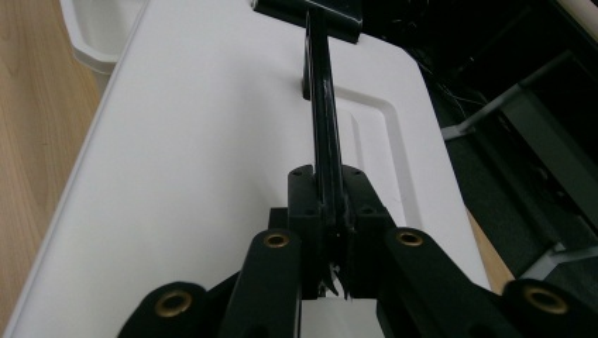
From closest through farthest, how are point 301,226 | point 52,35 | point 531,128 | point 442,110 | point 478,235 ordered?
point 301,226, point 52,35, point 478,235, point 531,128, point 442,110

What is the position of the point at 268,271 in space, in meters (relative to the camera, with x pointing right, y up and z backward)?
(-0.006, -0.020, -0.061)

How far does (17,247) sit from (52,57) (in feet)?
0.668

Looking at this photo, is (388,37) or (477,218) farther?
(388,37)

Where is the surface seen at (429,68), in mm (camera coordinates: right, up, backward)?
(776, 599, -1794)

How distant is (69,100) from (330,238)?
33.8 cm

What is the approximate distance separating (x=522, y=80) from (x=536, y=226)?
2.447 ft

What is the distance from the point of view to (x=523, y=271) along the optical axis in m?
1.360

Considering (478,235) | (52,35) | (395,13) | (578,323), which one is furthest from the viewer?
(395,13)

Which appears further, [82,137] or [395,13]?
[395,13]

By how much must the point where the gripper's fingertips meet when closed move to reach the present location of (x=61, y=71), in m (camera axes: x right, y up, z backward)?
(-0.258, 0.112, -0.207)

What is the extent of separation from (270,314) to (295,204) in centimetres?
3.7

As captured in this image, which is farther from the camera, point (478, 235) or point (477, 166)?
point (477, 166)

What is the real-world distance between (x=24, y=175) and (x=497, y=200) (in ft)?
5.767

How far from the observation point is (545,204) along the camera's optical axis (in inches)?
65.42

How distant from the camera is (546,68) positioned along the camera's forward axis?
1.268m

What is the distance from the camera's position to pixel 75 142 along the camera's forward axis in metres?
0.291

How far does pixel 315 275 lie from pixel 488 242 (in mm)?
464

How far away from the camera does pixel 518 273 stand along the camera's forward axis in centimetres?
133.9

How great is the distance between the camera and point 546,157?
1.370 metres

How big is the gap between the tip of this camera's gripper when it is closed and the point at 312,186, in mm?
17

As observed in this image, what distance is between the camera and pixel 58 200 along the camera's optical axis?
26.4cm

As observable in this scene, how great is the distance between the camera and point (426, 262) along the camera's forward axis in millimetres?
63

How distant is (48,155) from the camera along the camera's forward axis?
0.278m

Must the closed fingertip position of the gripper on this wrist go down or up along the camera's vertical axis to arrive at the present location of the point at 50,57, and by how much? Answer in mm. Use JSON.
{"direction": "up", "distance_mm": 128}

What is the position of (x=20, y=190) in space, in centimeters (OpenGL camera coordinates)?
(-23.5, -1.8, -25.7)

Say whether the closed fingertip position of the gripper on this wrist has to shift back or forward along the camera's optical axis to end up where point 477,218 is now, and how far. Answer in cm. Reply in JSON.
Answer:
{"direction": "forward", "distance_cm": 128.4}
